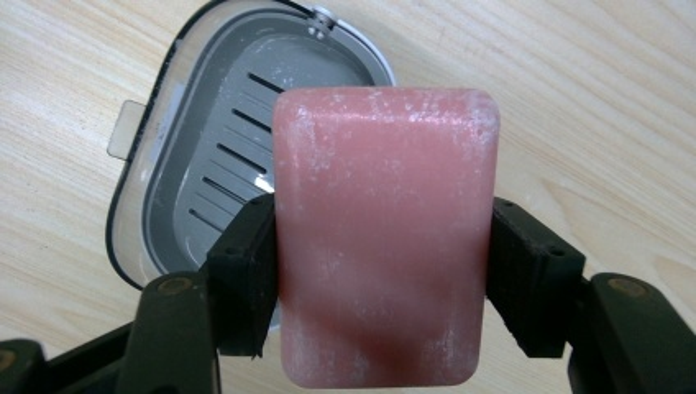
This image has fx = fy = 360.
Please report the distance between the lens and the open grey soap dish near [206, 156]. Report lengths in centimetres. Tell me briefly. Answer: 15.4 cm or so.
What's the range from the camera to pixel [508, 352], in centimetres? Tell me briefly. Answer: It's about 21.6 cm away.
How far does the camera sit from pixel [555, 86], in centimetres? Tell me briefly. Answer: 18.2 cm.
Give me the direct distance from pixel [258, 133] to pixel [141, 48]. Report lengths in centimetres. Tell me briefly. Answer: approx 7.9 cm
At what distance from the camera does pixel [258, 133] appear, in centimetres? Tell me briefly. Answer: It's about 14.9 cm away.
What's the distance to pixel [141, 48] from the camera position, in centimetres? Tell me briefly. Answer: Close to 17.0 cm.
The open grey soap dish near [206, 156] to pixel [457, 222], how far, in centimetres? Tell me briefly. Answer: Straight line: 11.7 cm.
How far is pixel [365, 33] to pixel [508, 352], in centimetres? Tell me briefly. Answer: I'd say 20.0 cm.
